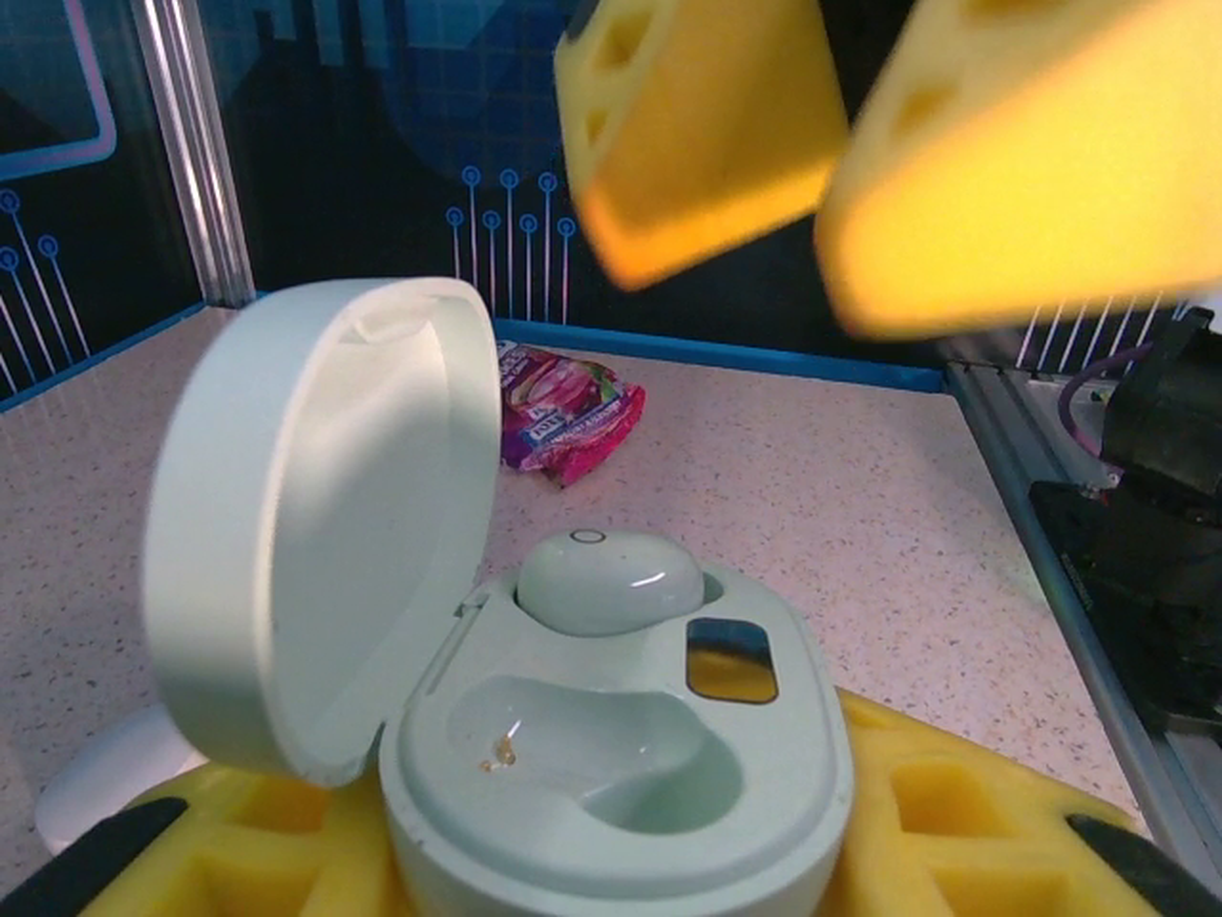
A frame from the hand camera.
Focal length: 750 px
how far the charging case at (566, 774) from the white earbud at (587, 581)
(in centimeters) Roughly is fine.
2 cm.
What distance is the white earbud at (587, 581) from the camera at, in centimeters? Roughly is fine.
8 cm.
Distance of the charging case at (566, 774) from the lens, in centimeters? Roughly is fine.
6 cm.
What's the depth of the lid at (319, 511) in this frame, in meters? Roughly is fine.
0.06 m.
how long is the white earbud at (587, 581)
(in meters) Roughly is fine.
0.02 m.
